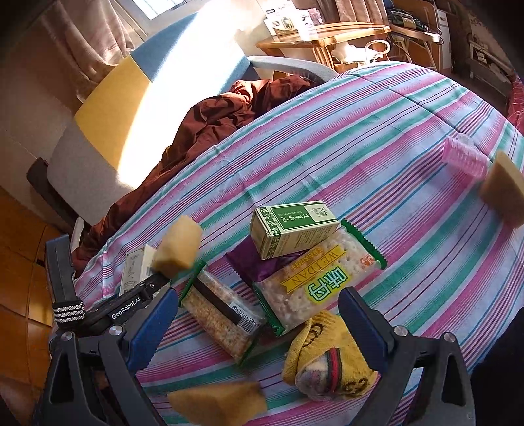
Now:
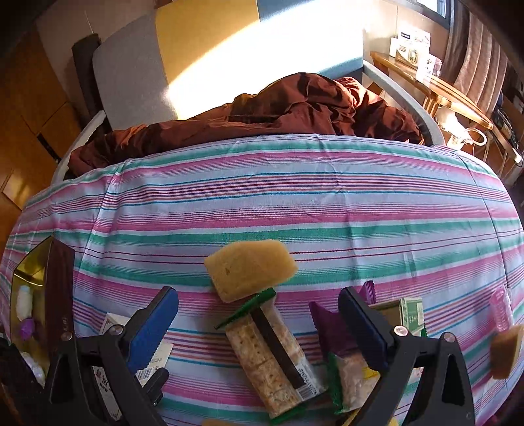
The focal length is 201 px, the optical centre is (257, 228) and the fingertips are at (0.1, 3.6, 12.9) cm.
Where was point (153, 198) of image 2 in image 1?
[129, 251]
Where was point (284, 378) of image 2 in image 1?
[226, 320]
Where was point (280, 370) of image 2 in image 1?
[220, 313]
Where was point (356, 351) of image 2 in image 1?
[269, 272]
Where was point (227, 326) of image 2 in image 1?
[182, 300]
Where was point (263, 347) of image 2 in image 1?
[204, 302]
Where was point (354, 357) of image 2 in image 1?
[269, 277]
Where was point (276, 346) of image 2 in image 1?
[212, 297]
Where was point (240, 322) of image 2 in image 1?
[188, 293]
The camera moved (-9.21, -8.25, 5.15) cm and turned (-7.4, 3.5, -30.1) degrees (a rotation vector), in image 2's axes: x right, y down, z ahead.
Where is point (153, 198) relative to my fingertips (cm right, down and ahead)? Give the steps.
In image 1: (129, 251)
Lens distortion: too large to triangulate
Depth ≈ 24.2 cm
Right of the camera ≈ -14.0 cm
Down from the camera ≈ -4.0 cm
From the fingertips = (right, down, depth) - fingertips = (-14.0, -4.0, 24.2) - (0.1, 3.6, 12.9) = (-14.1, -7.6, 11.3) cm
Between the fingers? no
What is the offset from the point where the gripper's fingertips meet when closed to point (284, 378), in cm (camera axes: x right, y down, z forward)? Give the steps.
In image 1: (226, 320)
Lens distortion: too large to triangulate
Depth ≈ 12.4 cm
Right of the camera ≈ 2.1 cm
Down from the camera ≈ 11.7 cm
From the fingertips = (right, down, depth) - fingertips = (2.1, 11.7, 12.4) - (0.1, 3.6, 12.9) = (2.0, 8.1, -0.5) cm
Between the fingers? no
